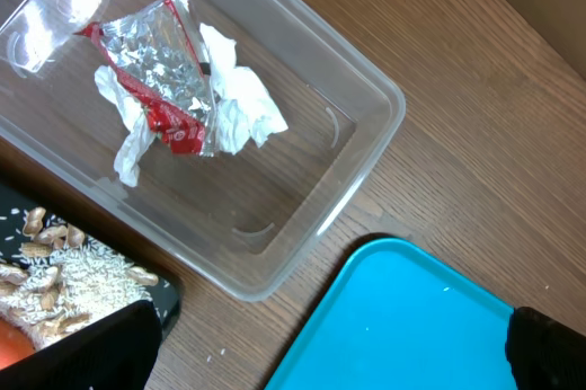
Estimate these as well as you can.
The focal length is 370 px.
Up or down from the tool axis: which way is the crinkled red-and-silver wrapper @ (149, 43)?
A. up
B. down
A
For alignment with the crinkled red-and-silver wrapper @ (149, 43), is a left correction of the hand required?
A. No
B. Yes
B
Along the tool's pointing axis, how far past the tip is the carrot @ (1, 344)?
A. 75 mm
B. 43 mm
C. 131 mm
C
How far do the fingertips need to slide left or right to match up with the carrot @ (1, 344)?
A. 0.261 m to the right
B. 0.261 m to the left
B
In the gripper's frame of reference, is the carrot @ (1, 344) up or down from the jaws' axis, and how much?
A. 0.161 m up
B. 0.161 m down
B
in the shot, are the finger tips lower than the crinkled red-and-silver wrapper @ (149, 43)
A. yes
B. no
A
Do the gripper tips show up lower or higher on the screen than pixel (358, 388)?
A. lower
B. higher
B
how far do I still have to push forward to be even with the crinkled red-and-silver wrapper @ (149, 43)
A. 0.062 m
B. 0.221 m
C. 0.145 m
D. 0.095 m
B
